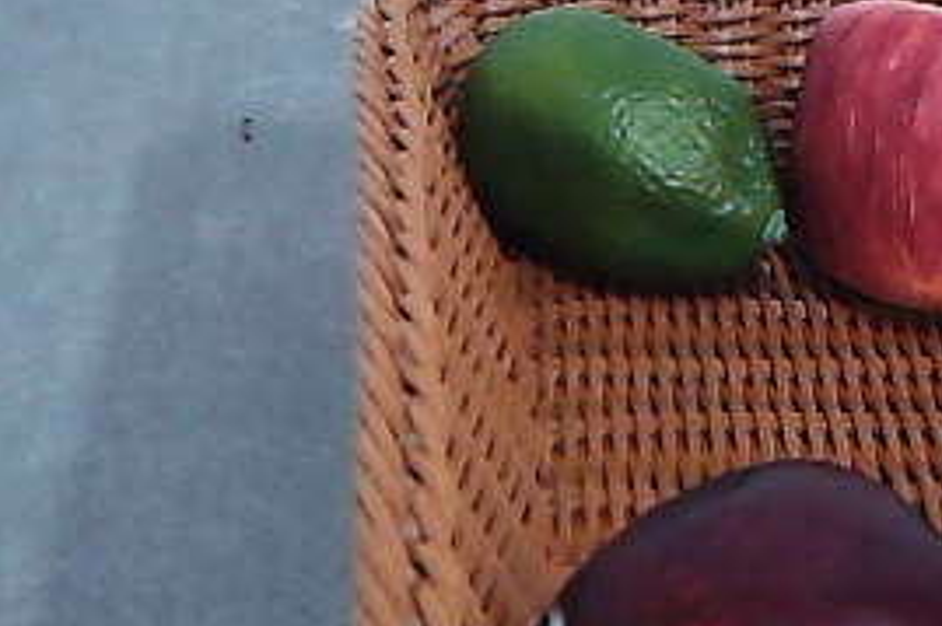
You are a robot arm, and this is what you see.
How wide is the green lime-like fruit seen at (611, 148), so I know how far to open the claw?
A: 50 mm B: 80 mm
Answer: B
